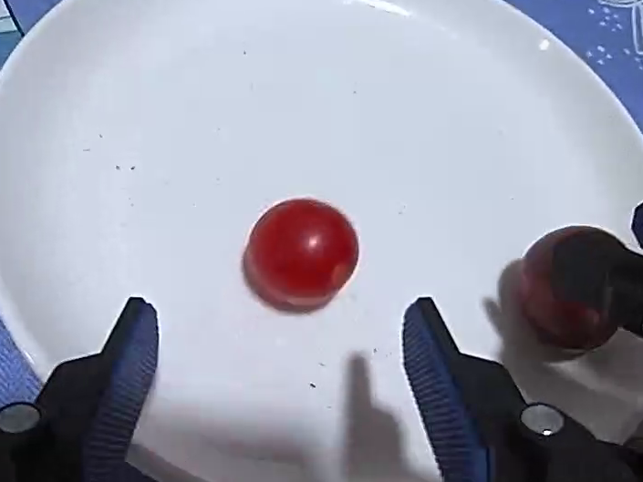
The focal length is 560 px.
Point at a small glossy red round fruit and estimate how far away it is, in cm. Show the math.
Position in the image: (302, 252)
Edge pixels: (256, 221), (341, 289)
Apparent size = sqrt((341 - 256)^2 + (289 - 221)^2) = 109 px
Physical size: about 3.1 cm
Distance from the camera = focal length * physical size / apparent size = 560 * 3.1 / 109 = 15.9 cm
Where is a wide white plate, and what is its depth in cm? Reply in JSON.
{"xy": [197, 84], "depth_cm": 22.7}
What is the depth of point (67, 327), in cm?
13.3
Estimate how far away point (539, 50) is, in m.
0.247
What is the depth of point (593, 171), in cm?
21.7
